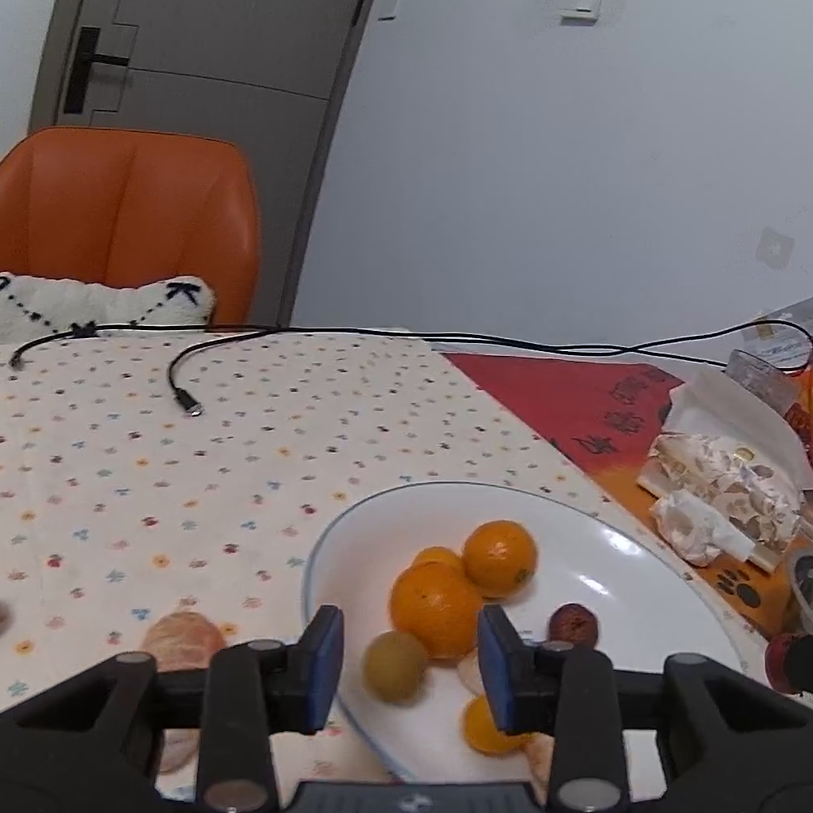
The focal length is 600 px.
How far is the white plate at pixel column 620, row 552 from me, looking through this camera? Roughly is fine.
0.32 m.
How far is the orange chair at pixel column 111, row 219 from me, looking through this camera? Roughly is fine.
0.75 m.
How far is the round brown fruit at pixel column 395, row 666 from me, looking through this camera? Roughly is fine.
0.22 m.
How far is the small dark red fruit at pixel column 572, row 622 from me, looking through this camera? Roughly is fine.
0.27 m.
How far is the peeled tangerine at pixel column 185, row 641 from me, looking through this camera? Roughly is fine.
0.21 m.
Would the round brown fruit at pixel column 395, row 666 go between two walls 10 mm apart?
No.
